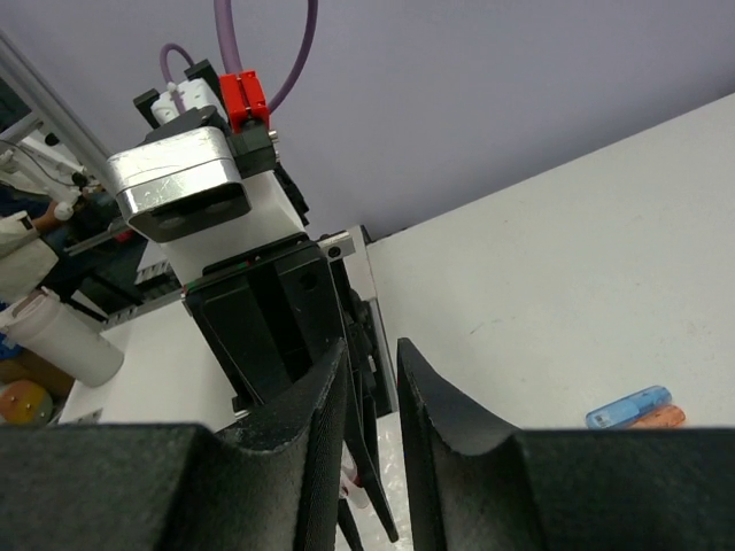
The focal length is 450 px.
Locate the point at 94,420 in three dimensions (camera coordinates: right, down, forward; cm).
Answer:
(-47.0, 23.0, 74.4)

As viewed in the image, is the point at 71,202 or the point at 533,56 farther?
the point at 71,202

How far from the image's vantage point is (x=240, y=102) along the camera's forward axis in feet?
0.559

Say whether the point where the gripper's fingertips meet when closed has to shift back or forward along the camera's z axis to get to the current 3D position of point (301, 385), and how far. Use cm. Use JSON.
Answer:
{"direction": "back", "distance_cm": 4.7}

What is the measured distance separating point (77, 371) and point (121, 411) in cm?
11.7

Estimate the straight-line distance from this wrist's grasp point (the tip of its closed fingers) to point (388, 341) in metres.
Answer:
0.491

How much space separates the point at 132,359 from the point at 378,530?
58.5 centimetres

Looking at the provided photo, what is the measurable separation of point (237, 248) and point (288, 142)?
0.549m

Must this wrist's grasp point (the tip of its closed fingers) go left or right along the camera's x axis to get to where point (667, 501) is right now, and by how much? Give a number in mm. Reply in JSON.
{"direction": "right", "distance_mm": 22}

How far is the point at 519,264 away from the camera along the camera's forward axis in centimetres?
64.2

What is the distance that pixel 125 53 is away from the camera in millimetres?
583

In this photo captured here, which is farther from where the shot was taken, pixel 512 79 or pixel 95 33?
pixel 512 79

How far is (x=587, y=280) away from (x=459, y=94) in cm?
34.0

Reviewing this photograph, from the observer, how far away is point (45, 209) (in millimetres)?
1467

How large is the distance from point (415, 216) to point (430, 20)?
320mm

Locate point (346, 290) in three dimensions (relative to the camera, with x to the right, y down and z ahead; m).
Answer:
(-0.015, 0.004, 0.225)

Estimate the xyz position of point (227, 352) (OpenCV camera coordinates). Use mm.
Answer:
(-61, 29, 186)

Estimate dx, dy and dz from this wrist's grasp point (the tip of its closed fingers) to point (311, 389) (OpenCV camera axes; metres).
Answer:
(-0.013, 0.006, -0.049)

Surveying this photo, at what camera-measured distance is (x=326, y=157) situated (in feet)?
2.386

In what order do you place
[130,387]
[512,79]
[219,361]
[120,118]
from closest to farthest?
1. [219,361]
2. [120,118]
3. [512,79]
4. [130,387]

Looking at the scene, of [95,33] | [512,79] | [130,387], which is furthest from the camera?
[130,387]

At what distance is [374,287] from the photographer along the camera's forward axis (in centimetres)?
71.8

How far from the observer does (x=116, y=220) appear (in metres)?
1.396

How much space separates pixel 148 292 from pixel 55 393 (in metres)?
1.544

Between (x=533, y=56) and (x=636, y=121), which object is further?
(x=636, y=121)

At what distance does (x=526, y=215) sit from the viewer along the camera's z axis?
2.310ft

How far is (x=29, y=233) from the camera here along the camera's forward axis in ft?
4.645
